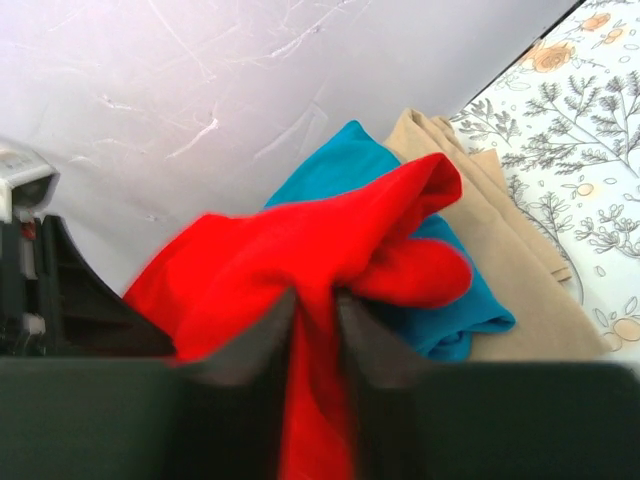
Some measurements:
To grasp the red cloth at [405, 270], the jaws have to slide right.
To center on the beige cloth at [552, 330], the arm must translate right.
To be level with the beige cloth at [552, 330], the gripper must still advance 9 millimeters.
